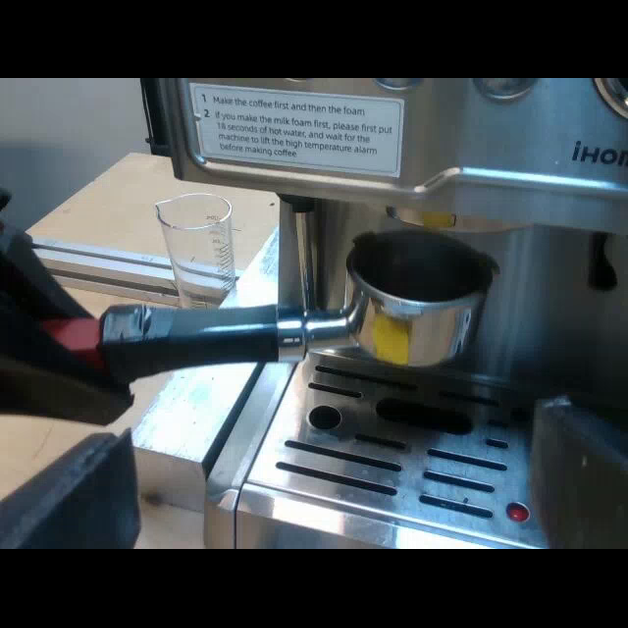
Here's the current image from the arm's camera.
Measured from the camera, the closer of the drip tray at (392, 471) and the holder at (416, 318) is the holder.
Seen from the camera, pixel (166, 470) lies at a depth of 352mm.
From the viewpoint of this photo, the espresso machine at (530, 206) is 191mm away.
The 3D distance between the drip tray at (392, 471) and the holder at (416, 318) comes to 122mm.
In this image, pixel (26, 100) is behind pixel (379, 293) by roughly 1115mm.
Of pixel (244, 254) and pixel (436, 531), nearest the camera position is pixel (436, 531).
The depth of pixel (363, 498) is 311mm.
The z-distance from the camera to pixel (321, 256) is 357mm.
